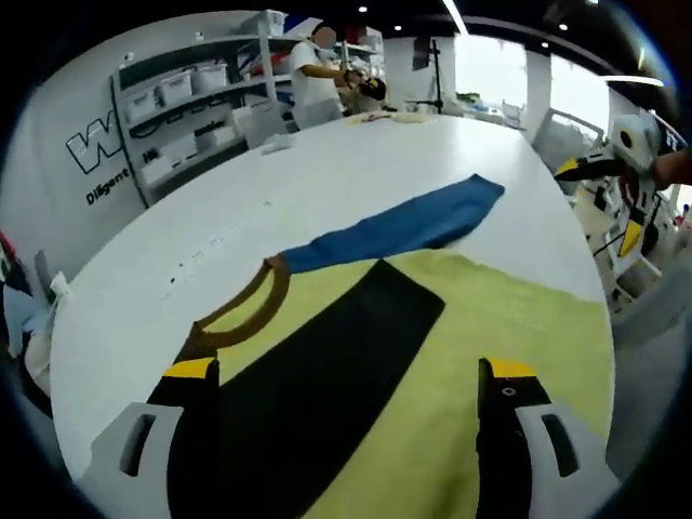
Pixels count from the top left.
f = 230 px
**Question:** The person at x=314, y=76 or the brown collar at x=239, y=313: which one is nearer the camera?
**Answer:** brown collar

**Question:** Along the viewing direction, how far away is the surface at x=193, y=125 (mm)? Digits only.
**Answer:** 1734

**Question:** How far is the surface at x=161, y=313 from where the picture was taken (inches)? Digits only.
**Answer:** 8.8

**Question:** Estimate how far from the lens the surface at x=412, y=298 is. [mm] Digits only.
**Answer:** 213

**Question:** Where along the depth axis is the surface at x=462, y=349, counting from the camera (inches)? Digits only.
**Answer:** 6.6

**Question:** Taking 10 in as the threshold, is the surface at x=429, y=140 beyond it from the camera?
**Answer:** yes

